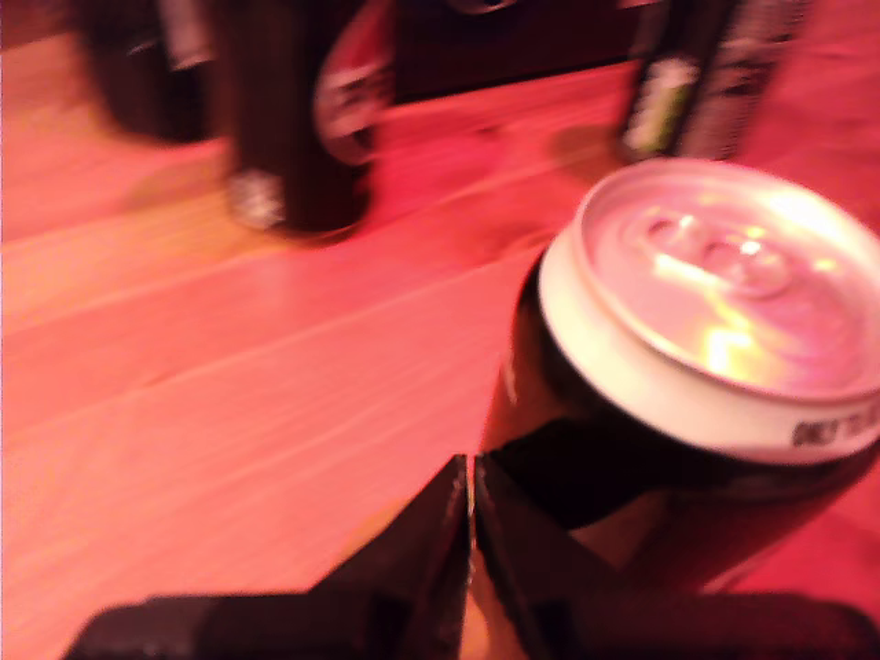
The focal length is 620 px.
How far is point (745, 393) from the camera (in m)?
0.08
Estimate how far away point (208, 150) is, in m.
0.30
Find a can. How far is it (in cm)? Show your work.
Location: (304, 69)
Edge pixels: (227, 117), (378, 117)
Apparent span = 378 − 227 = 151 px
Real span ≈ 5.4 cm
Depth = focal length × real span ÷ apparent span = 620 × 5.4 ÷ 151 = 22.2 cm
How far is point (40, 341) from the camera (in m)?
0.21
